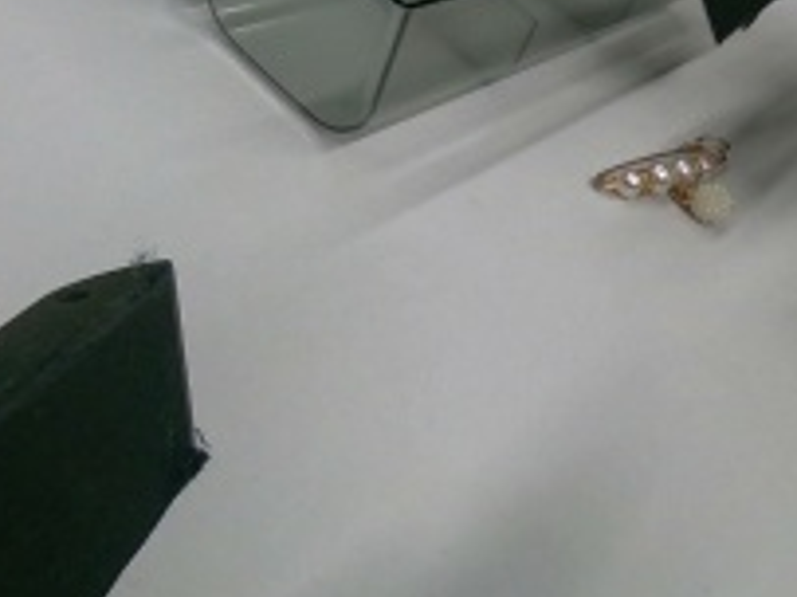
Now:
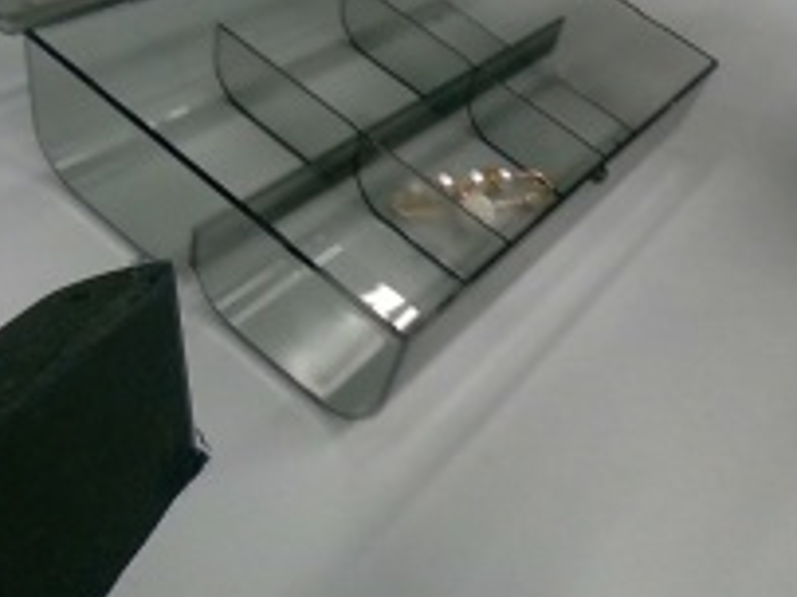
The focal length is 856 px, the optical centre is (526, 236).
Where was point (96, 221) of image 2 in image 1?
out of view
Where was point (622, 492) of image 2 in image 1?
[609, 258]
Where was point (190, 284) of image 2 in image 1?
[199, 5]
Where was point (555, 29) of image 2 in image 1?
out of view
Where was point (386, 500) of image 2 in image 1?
[369, 210]
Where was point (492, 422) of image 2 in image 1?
[484, 174]
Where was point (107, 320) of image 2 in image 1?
on the gripper
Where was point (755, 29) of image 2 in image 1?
out of view
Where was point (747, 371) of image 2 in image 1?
[748, 194]
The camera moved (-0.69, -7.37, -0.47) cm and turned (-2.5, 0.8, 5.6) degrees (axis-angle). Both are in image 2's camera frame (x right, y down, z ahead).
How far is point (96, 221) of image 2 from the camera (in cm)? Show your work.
Same point in image 1: out of view, so can't triangulate
Depth by eye ≈ 22.7 cm
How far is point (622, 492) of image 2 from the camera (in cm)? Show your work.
Same point in image 1: (609, 258)
Lens distortion: small
With the camera's turn undone = (609, 258) rotated by (2.5, -0.8, -5.6) degrees = (597, 213)
Shift in y = 213 - 492 = -279 px
Pixels from centre = 213 - 236 = -23 px
Depth = (focal length × move down - pixels from centre × move ahead) / shift = (856 × (-7.37) - (-23) × (-0.47)) / (-279) = (-6308.72 - 10.81) / (-279) = -6319.53 / (-279) = 22.7 cm
